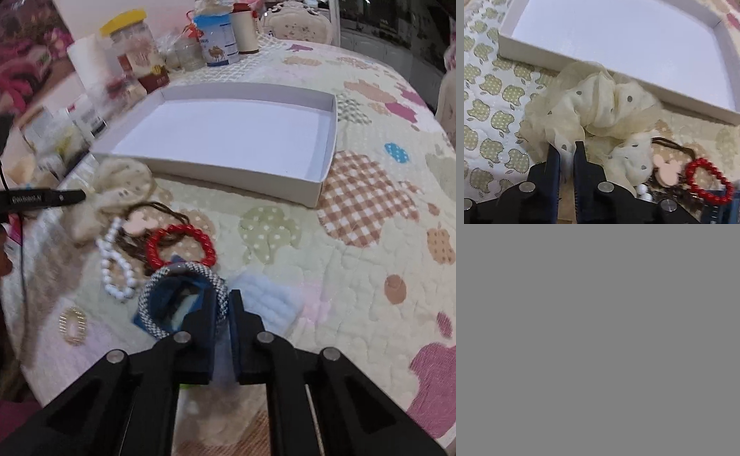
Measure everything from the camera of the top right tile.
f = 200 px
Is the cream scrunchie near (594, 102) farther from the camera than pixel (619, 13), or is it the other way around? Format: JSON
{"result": "pixel (619, 13)"}
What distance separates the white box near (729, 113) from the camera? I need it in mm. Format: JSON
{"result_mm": 223}
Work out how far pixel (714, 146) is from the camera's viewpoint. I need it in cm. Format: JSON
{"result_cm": 23.1}
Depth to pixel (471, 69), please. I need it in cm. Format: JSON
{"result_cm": 15.1}
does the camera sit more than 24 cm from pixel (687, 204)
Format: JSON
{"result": false}
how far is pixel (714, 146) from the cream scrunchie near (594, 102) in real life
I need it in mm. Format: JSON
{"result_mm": 183}
